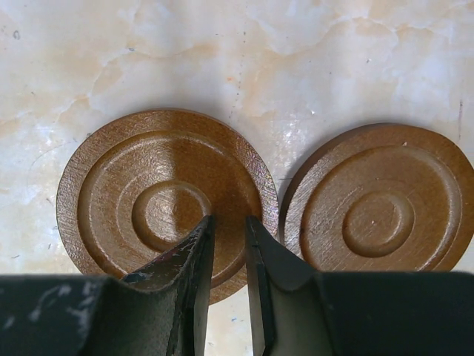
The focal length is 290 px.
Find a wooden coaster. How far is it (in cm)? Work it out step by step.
Pixel: (158, 170)
Opposite edges: (63, 175), (276, 224)
Apparent size = sqrt((276 - 63)**2 + (224 - 175)**2) = 219 px
True size ~ 10.7 cm
Distance from the camera = focal length * true size / apparent size = 290 * 10.7 / 219 = 14.2 cm
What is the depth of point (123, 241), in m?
0.151
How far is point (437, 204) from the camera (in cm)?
15.7
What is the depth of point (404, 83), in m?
0.145
